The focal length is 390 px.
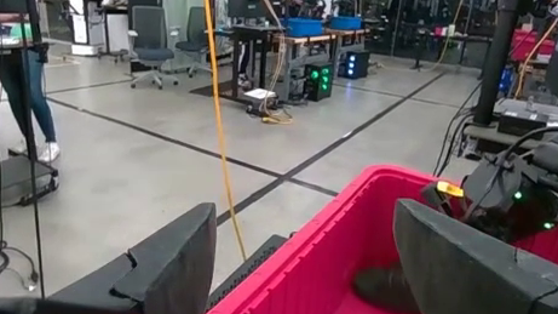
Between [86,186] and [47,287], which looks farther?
[86,186]

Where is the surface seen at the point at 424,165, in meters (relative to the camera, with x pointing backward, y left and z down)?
(-3.406, -1.244, 0.070)

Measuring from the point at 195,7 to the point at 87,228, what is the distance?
451.9cm

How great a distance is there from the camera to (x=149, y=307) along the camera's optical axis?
63 millimetres

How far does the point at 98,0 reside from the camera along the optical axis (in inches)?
233.74

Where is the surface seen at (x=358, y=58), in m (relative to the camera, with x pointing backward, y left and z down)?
(-6.158, -1.249, -1.546)

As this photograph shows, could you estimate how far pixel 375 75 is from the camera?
6.665 meters

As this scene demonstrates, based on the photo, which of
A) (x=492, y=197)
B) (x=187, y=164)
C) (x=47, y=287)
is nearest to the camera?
(x=492, y=197)

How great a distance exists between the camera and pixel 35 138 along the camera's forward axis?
9.821ft

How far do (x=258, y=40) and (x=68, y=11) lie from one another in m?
3.416

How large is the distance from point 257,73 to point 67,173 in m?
2.702

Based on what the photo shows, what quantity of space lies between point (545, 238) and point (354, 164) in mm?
2779

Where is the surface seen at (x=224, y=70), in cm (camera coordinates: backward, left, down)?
(-590.7, 83.4, -131.0)

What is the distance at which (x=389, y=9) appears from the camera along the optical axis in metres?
6.094

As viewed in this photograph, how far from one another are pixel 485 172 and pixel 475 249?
0.475m

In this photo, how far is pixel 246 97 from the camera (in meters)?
4.537

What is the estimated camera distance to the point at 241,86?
4.871 metres

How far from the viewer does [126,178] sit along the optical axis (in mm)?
2823

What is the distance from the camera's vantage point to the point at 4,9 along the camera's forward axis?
2.107m

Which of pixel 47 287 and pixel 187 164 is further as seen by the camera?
pixel 187 164

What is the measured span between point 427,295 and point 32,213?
273.6 centimetres

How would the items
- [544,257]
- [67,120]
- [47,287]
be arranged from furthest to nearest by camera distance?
1. [67,120]
2. [47,287]
3. [544,257]

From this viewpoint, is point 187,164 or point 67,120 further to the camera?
point 67,120
